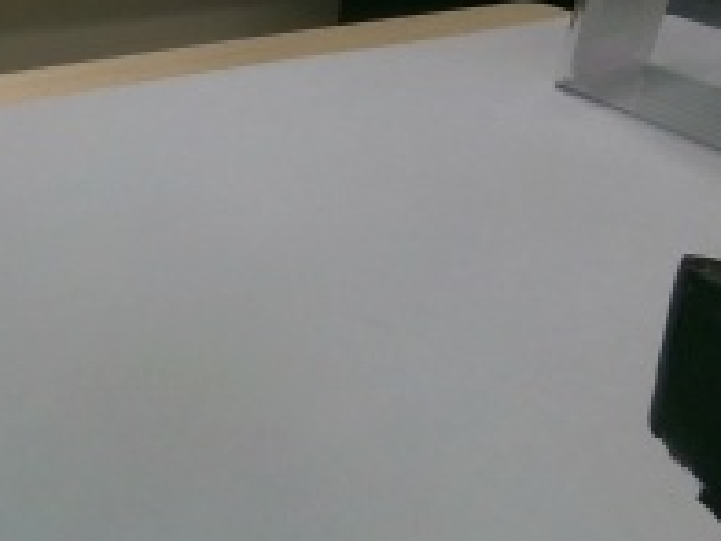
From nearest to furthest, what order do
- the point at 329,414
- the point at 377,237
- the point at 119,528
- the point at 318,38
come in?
1. the point at 119,528
2. the point at 329,414
3. the point at 377,237
4. the point at 318,38

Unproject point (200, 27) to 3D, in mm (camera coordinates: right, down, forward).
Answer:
(-358, -544, 1739)

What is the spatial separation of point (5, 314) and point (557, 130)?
0.302 metres

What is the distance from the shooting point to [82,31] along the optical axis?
1544 mm

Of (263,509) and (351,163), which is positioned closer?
(263,509)

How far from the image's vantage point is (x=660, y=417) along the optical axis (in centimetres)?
10.7

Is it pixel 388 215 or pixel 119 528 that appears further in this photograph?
pixel 388 215

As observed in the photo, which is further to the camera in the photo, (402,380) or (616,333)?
(616,333)

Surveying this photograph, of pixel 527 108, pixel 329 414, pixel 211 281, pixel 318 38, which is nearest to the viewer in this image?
pixel 329 414

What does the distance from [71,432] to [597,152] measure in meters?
0.304

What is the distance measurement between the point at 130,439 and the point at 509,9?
0.620 metres

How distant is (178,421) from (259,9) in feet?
5.741

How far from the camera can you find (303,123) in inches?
15.90

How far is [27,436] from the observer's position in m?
0.208

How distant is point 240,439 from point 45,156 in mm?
186

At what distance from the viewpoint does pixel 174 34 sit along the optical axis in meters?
1.702

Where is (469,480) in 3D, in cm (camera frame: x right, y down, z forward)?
(2.8, 5.6, 22.5)

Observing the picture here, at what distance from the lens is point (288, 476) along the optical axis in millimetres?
214

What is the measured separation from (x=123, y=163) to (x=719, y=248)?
0.827ft

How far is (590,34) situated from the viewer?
1.545 feet

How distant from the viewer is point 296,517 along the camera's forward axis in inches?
8.03

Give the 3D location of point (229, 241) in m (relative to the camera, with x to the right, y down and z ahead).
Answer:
(-0.051, -0.011, 0.304)

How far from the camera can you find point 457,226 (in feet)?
1.118
